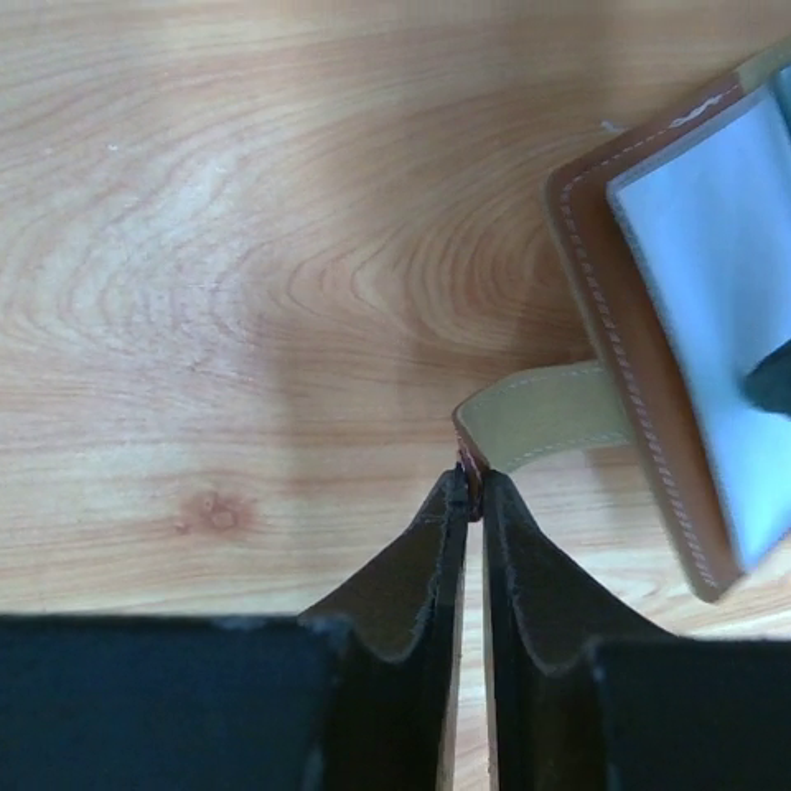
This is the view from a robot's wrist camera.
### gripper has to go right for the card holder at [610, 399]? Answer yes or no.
Yes.

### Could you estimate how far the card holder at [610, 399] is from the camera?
15.8 centimeters.

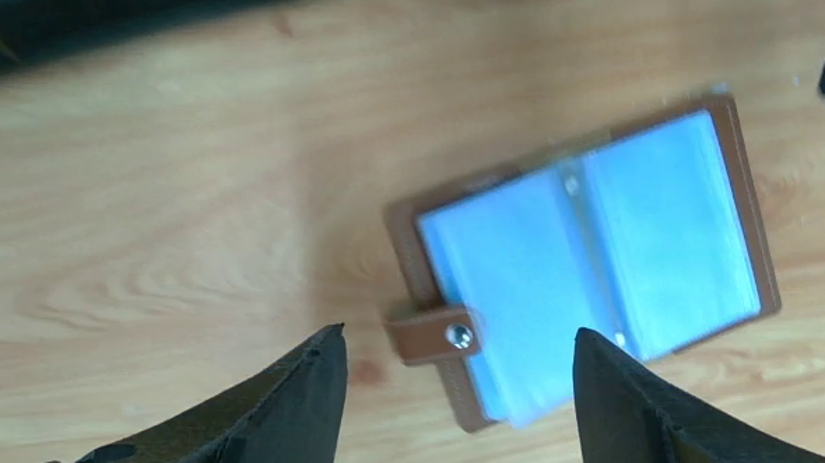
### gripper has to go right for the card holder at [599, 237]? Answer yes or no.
Yes.

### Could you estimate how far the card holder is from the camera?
25.6 centimeters.

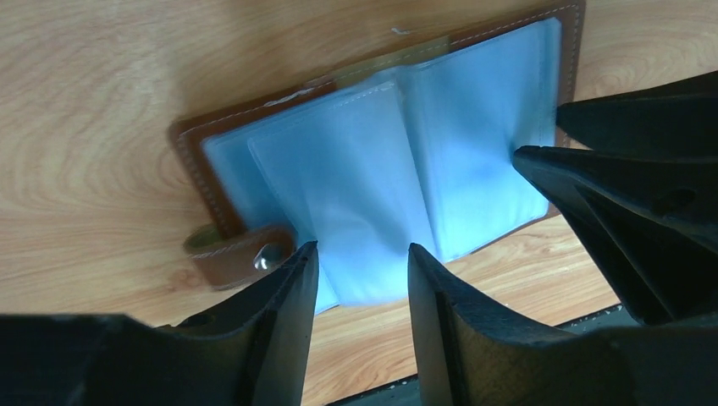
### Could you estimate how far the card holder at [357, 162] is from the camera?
13.8 centimeters.

